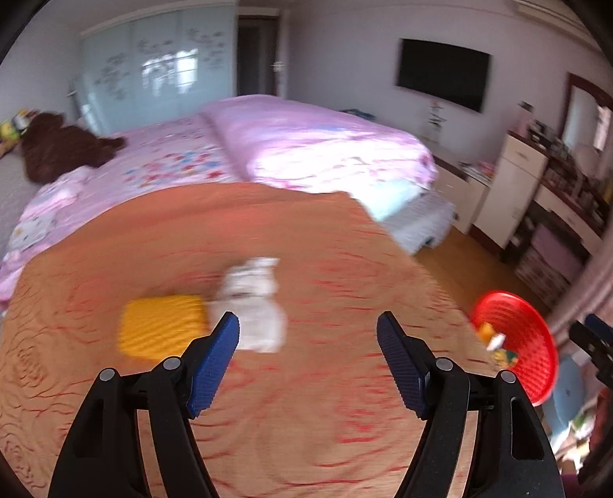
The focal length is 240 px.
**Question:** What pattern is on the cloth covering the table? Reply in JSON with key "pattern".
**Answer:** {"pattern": "swirling floral lines"}

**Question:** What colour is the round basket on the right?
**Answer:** Red

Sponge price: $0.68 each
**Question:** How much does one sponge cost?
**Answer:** $0.68

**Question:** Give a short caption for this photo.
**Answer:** Robot grippers over a table in a bedroom

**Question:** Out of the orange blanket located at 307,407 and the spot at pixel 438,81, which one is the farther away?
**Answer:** Looks like the spot at pixel 438,81.

